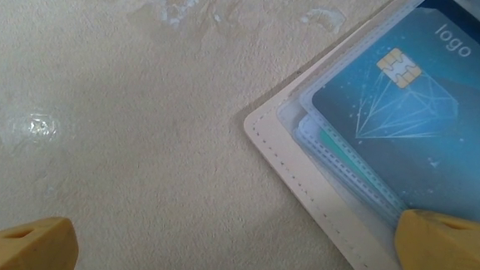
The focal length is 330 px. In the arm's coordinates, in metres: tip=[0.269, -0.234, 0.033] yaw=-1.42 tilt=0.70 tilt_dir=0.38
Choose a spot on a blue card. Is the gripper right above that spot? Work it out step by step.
Blue card: at (410, 109)
Going straight down, the gripper lands at: (243, 220)
Gap right in the picture ≈ 0.053 m
Gap up in the picture ≈ 0.033 m
Picture right, in the arm's axes = (cos(yaw), sin(yaw)) = (cos(-1.42), sin(-1.42)) = (0.150, -0.989)
Picture up, in the arm's axes = (-sin(yaw), cos(yaw)) = (0.989, 0.150)
Move = gap right * picture right + gap up * picture up = 0.053 * (0.150, -0.989) + 0.033 * (0.989, 0.150) = (0.041, -0.047) m
Target = tip + move = (0.269, -0.234) + (0.041, -0.047) = (0.310, -0.281) m
Distance to move = sqrt(0.041^2 + (-0.047)^2) = 0.062 m
Lined up (within 0.02 m)? 0.062 >= 0.02, so no
